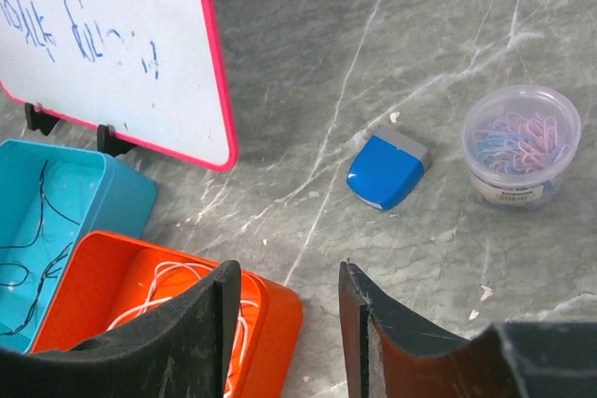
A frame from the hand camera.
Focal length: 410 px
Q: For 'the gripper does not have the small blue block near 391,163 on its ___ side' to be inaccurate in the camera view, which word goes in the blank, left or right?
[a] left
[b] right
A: [b]
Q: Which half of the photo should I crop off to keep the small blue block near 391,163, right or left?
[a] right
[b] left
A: [b]
